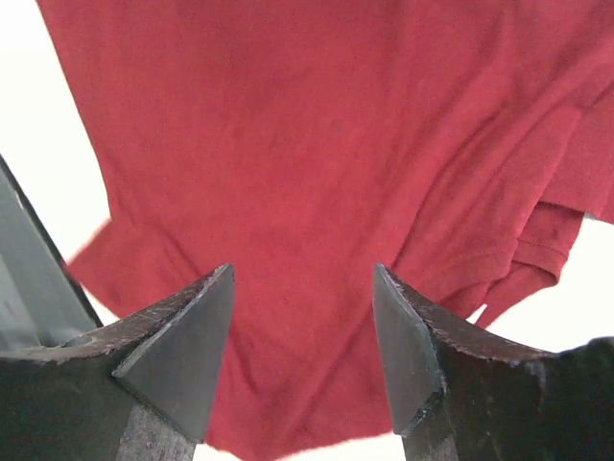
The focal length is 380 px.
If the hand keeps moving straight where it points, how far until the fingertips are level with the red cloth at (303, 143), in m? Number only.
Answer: 0.16
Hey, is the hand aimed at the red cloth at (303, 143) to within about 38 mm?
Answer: Nope
